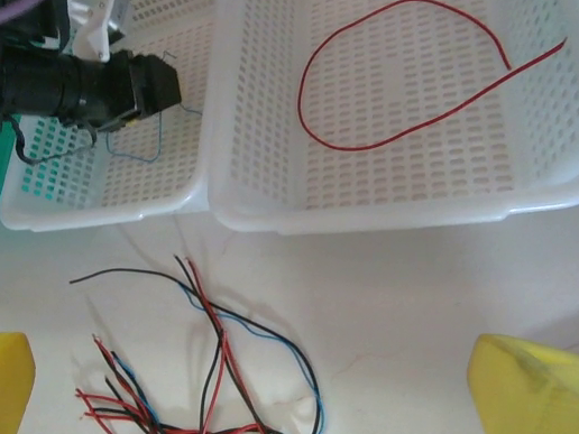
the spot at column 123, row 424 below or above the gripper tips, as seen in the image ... Below.
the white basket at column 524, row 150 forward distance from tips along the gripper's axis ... 25.3 cm.
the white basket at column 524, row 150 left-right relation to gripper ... Right.
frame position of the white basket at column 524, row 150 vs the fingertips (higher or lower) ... Higher.
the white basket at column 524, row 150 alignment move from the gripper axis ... 21.4 cm to the right / 4.7 cm down.
